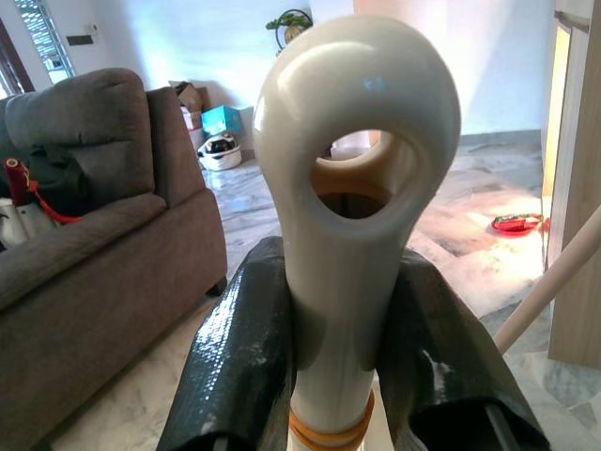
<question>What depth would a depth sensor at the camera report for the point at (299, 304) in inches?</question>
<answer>~2.8 in.</answer>
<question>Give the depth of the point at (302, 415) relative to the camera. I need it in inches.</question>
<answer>~3.7 in.</answer>
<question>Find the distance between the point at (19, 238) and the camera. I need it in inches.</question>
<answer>~44.2 in.</answer>
